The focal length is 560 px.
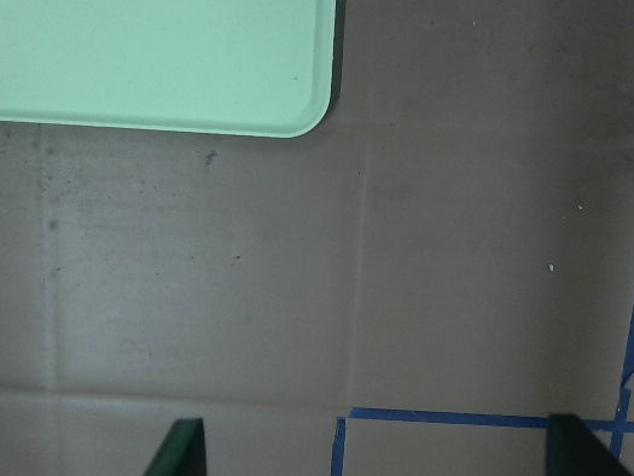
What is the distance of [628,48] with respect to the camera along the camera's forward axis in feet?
1.37

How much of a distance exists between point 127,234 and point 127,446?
185 millimetres

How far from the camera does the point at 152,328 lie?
46.9 cm

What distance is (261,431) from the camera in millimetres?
483

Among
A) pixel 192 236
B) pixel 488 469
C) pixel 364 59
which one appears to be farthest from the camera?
pixel 488 469

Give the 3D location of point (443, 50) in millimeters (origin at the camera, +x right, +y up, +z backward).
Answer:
(96, 143, -422)

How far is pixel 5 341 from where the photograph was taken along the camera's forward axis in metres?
0.48

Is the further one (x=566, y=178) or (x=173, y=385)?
(x=173, y=385)

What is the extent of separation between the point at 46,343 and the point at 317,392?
0.23 meters

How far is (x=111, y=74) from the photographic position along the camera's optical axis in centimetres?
43.0

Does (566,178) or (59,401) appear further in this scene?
(59,401)

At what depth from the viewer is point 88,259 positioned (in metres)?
0.46

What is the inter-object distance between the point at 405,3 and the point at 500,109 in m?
0.11

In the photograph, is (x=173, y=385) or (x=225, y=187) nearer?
(x=225, y=187)

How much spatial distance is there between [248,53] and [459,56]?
0.527 ft

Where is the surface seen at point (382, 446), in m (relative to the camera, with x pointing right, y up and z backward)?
(0.056, -0.178, -0.483)

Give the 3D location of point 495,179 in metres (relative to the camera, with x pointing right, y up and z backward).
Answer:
(0.141, 0.046, -0.438)

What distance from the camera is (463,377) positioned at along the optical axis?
1.540 ft

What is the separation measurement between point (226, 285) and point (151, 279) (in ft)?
0.20

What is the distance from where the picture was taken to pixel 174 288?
462 mm

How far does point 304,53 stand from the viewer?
0.42m

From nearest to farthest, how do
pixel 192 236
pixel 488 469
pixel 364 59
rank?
pixel 364 59, pixel 192 236, pixel 488 469

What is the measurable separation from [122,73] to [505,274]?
0.34 m
